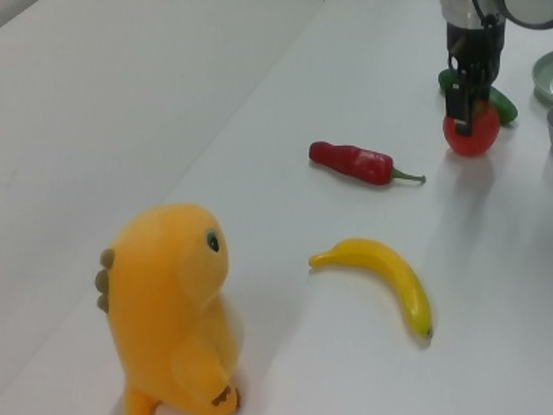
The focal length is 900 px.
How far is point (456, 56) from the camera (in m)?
1.170
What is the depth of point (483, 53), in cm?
115.3
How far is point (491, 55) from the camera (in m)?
1.158
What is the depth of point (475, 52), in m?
1.151
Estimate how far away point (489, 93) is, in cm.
127.2
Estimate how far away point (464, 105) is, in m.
1.177
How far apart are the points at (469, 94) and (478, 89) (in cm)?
1.4
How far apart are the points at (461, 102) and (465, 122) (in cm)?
5.5
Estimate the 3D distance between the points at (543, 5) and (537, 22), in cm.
2.6
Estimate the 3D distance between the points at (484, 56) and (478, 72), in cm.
3.8
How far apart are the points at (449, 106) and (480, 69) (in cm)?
6.3
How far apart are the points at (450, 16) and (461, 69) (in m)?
0.081
